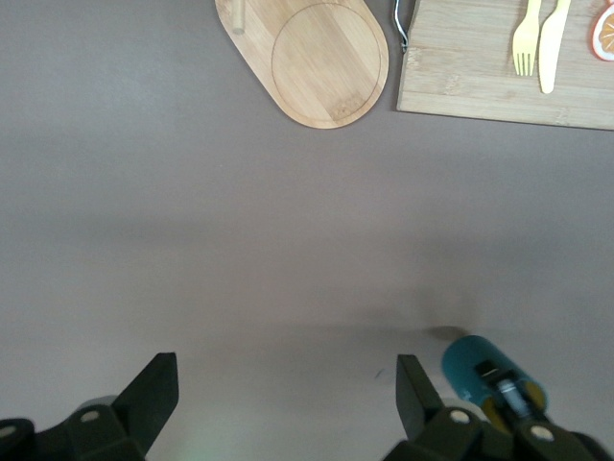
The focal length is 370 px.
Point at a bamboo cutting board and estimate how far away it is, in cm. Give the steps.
Location: (317, 53)
Endpoints: (247, 64), (388, 64)
Size in pixels = 388 - 247 = 141 px
Actual size ≈ 15.3 cm
Depth = focal length × actual size / size in pixels = 370 × 15.3 / 141 = 40.1 cm
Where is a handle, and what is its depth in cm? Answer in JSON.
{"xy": [240, 29], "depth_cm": 39.3}
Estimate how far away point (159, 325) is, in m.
0.509
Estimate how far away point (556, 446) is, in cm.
9.1
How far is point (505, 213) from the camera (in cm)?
46.7
